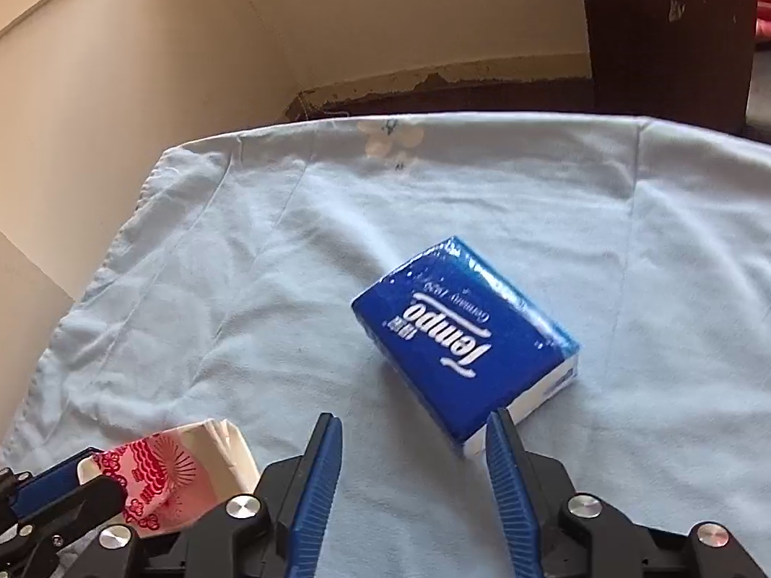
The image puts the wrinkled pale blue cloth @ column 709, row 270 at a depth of 16.0 centimeters.
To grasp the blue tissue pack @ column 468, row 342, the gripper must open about 5.1 centimeters.
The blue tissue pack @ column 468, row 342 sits 15.1 centimeters from the camera.
